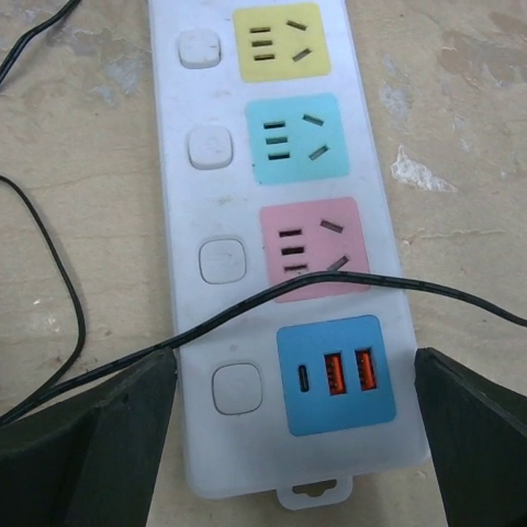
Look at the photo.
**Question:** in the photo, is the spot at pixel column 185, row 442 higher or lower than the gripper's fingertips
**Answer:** Lower.

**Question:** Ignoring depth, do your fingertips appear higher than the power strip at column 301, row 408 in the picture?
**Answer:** Yes.

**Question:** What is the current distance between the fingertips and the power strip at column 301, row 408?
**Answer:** 1.7 centimeters.

